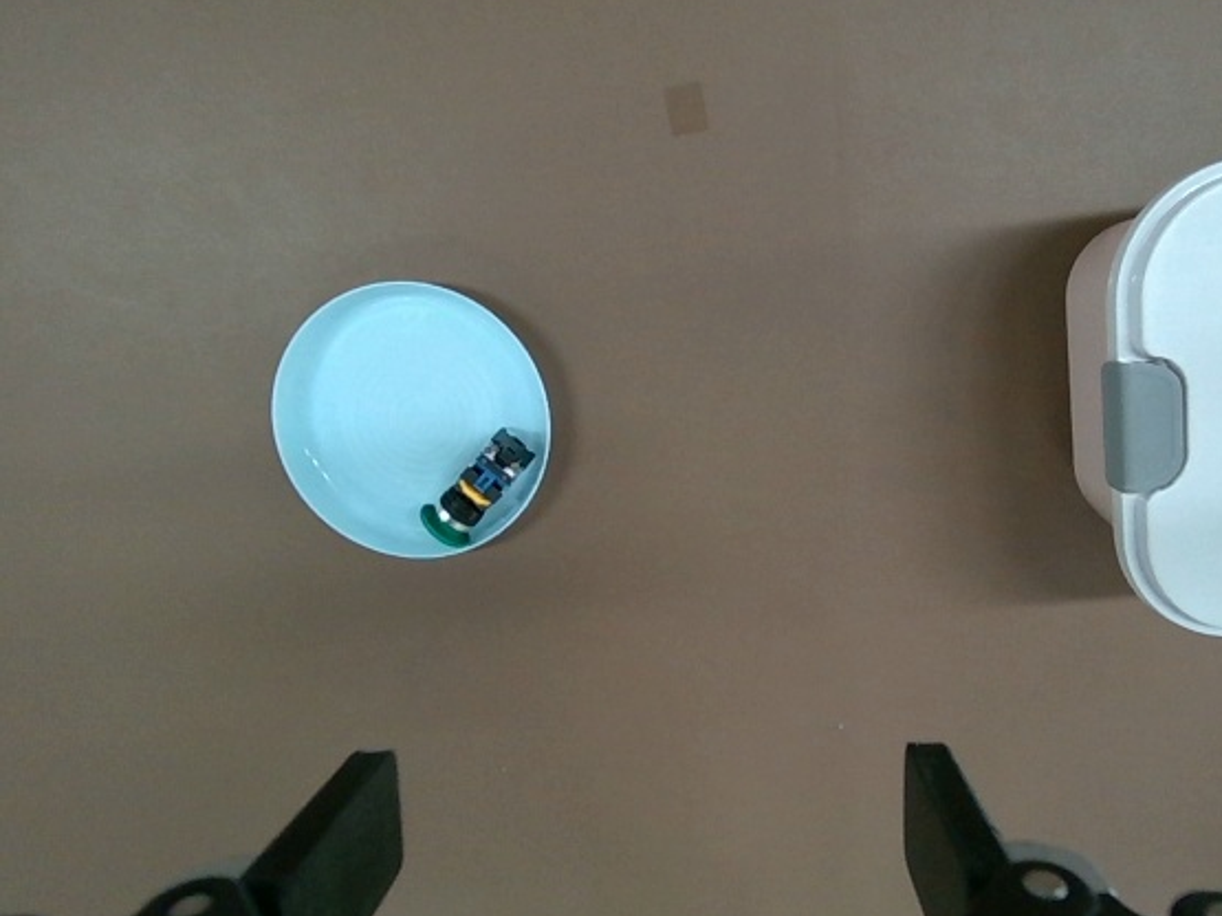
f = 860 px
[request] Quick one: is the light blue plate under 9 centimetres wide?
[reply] No.
